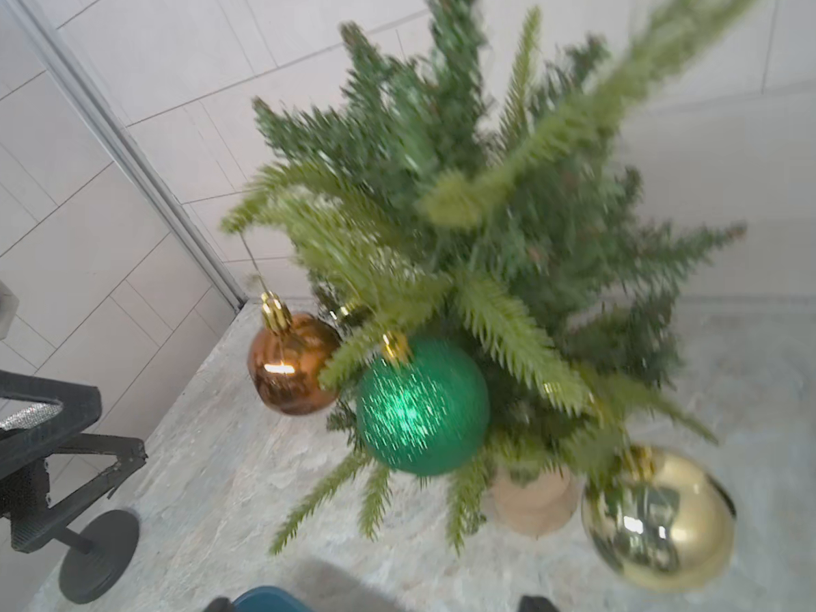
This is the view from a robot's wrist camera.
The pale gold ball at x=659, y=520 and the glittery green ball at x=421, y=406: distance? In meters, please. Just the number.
0.108
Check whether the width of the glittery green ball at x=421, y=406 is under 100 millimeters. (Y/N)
Y
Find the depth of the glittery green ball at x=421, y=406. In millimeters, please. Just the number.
182
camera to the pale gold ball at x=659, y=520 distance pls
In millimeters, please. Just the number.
188
